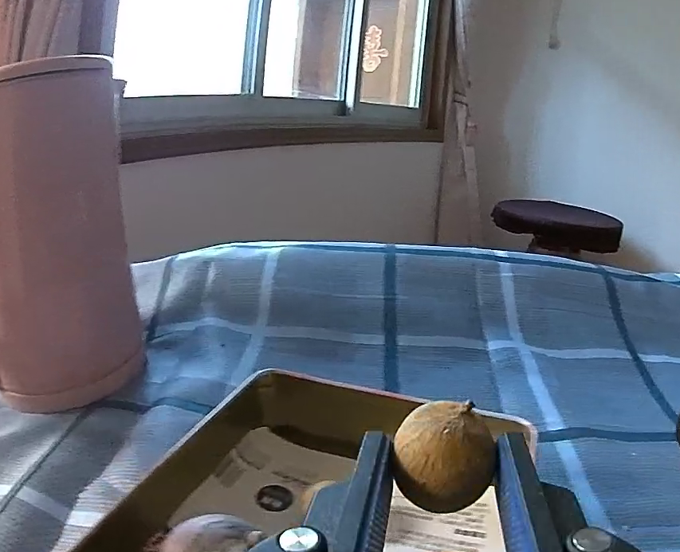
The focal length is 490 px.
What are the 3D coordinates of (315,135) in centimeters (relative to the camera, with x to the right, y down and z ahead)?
(-9.6, -48.1, 163.7)

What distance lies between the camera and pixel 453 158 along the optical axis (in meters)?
2.450

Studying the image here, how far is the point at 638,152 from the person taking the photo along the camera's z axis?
2127 mm

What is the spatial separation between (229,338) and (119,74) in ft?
3.380

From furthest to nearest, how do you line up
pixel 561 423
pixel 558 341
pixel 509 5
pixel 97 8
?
pixel 509 5, pixel 97 8, pixel 558 341, pixel 561 423

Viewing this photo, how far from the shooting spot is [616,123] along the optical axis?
215.9cm

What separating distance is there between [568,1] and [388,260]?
98.92 inches

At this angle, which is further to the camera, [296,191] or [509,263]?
[296,191]

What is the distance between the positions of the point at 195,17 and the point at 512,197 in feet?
6.453

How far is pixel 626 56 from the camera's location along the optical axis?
2030 millimetres

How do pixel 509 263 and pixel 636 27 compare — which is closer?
pixel 509 263

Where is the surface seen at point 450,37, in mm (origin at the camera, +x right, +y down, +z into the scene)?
(507, -1227, 2240)

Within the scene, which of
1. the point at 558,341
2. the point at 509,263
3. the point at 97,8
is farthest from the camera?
the point at 97,8

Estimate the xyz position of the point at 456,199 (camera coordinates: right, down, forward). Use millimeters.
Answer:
(598, -406, 2496)

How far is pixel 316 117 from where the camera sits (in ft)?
5.644

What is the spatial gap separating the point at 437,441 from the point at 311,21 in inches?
71.98

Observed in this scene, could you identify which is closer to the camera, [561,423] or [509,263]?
[561,423]

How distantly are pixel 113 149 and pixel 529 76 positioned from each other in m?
2.560

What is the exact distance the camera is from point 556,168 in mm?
2416

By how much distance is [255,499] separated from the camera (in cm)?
22.4

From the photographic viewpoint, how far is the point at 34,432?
26.5 centimetres

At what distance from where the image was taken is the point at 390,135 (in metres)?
2.034

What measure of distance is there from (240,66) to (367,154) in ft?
2.278
